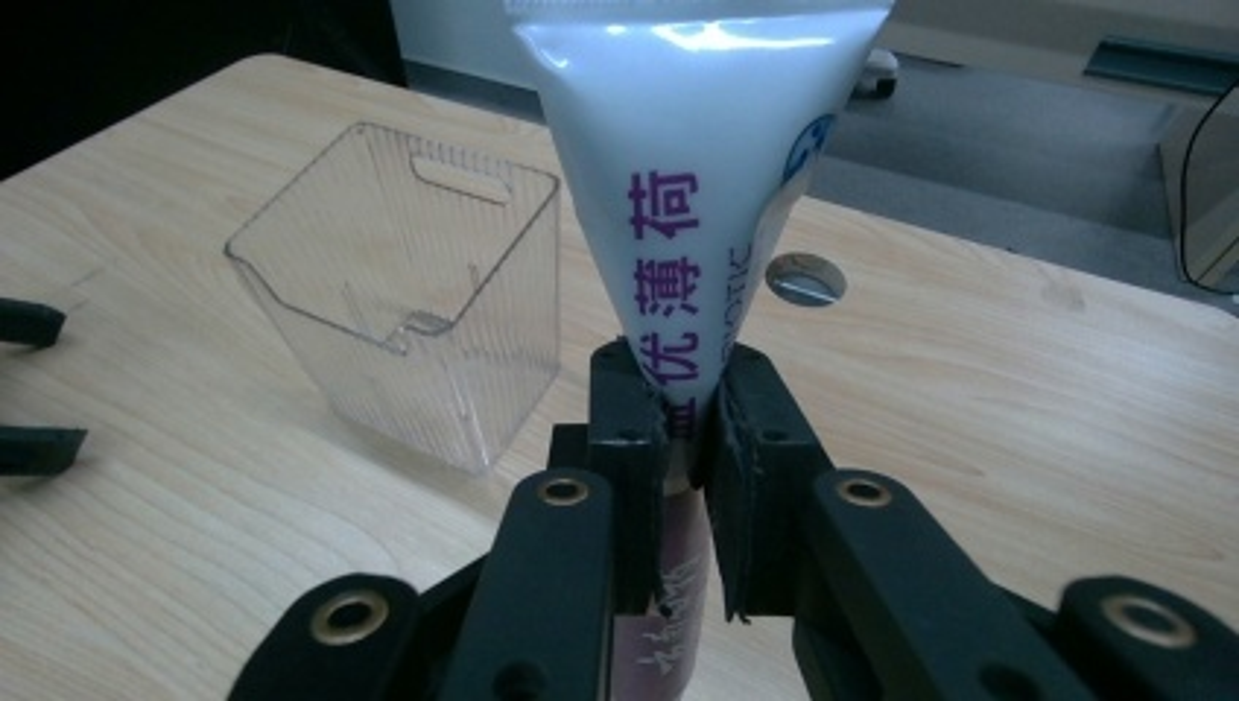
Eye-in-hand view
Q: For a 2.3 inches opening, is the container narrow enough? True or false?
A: false
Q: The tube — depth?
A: 2.7 inches
